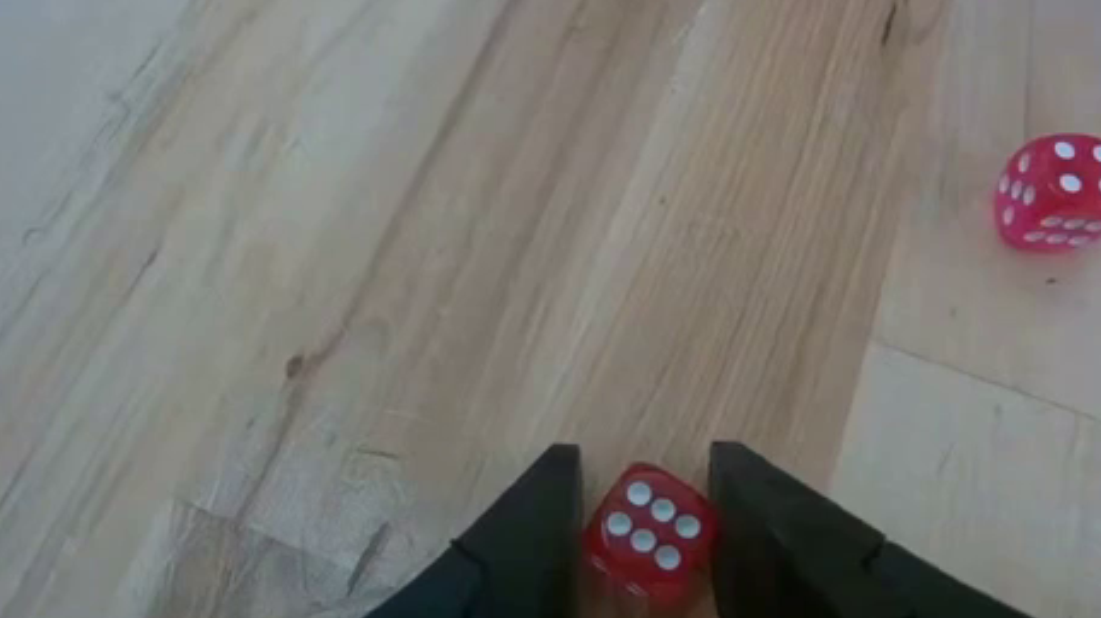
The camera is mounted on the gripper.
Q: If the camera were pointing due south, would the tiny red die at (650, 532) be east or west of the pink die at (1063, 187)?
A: East
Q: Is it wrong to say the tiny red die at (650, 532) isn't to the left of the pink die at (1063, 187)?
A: Yes
